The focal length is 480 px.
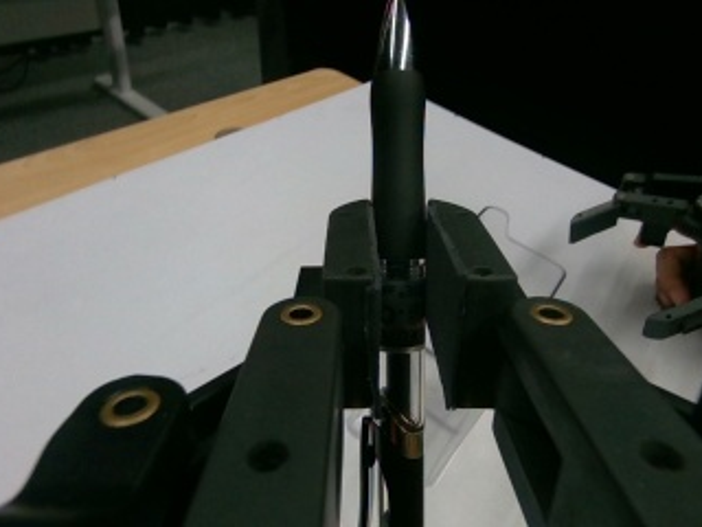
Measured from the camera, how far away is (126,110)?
1720mm

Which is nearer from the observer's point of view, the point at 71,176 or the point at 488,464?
the point at 488,464

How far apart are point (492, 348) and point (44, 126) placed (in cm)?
187.7

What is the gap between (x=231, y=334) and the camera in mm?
321

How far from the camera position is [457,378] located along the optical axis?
0.279 feet

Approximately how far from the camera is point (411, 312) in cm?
10.0

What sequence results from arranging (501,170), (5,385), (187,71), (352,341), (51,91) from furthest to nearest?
(187,71) > (51,91) > (501,170) > (5,385) > (352,341)

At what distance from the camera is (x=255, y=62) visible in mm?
2143

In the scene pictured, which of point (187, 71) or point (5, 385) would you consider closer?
point (5, 385)

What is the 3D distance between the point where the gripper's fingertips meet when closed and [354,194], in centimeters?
35.6

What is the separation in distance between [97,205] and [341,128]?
27.0cm

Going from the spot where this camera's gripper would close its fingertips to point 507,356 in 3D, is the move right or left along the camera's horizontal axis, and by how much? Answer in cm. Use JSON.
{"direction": "right", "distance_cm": 1.8}

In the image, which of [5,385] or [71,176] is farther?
[71,176]

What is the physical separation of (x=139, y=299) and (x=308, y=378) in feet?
0.994

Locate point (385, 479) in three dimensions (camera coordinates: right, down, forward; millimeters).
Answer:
(7, 44, 96)

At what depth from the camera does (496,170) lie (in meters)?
0.530

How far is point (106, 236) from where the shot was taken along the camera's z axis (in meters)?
0.368

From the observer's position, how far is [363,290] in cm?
8.0

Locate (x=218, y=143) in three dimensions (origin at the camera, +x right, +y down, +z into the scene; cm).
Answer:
(-13.4, -12.1, 48.5)

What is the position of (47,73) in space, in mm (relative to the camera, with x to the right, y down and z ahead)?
(-1162, -727, 1848)

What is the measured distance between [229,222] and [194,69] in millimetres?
1883

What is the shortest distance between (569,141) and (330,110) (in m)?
0.518

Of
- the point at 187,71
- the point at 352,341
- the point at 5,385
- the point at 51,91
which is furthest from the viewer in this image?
the point at 187,71

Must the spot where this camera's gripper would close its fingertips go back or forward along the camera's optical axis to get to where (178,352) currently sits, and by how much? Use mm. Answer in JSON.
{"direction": "forward", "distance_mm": 197}

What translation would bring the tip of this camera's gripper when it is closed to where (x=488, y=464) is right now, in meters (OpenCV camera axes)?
(0.074, 0.124, 0.173)

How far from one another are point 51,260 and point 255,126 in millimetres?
254

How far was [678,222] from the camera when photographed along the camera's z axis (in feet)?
1.091
